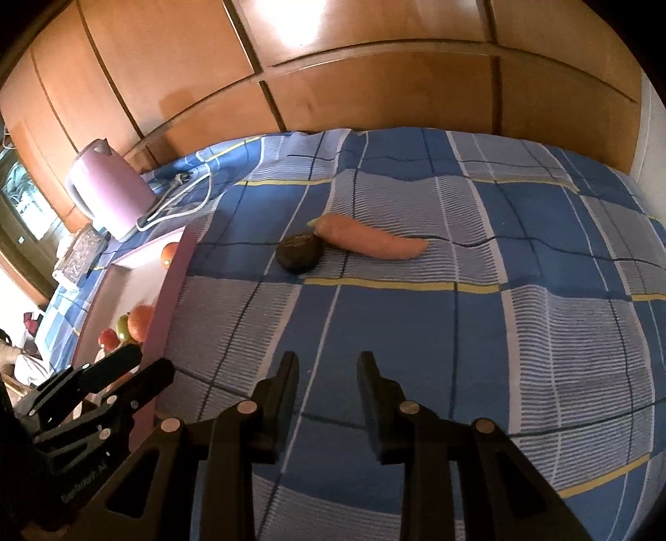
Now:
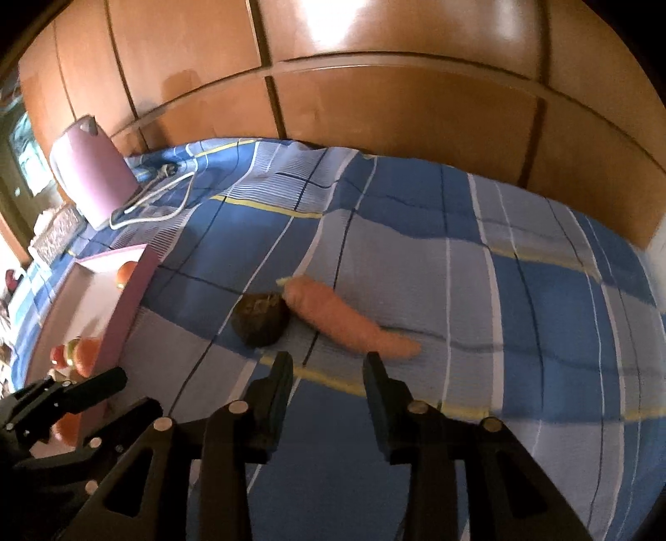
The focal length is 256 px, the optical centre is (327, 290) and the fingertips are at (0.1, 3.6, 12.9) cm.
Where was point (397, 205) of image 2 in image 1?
[391, 161]
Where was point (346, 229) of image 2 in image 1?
[354, 181]
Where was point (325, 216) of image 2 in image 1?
[335, 178]
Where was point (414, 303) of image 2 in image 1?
[418, 221]
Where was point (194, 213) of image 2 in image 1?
[221, 199]
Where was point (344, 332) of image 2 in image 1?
[368, 242]
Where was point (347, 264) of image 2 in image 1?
[360, 203]
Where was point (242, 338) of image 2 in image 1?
[287, 269]
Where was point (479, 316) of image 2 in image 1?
[472, 223]
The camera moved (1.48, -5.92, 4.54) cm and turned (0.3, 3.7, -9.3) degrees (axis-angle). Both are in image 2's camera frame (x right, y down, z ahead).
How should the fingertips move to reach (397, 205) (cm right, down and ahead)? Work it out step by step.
In image 1: (391, 161)
Lens distortion: too large to triangulate
Estimated depth ≈ 25.4 cm
Right of the camera ≈ 7.4 cm
Down from the camera ≈ -9.0 cm
From the fingertips = (right, down, depth) - fingertips = (7.4, -9.0, 25.4) - (0.1, 3.6, 12.9) = (7.3, -12.6, 12.5) cm
Is that point where the fingertips would close? no
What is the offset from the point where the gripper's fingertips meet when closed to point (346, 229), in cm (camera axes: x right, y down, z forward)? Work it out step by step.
In image 1: (354, 181)
Lens distortion: too large to triangulate
Estimated depth ≈ 21.8 cm
Right of the camera = (x - centre x) × depth / focal length = (346 - 327) × 21.8 / 256 = 1.6 cm
Down from the camera = (y - centre y) × depth / focal length = (229 - 290) × 21.8 / 256 = -5.2 cm
From the fingertips = (right, down, depth) - fingertips = (1.6, -5.2, 21.8) - (0.1, 3.6, 12.9) = (1.5, -8.8, 8.9) cm
Is that point where the fingertips would close? no
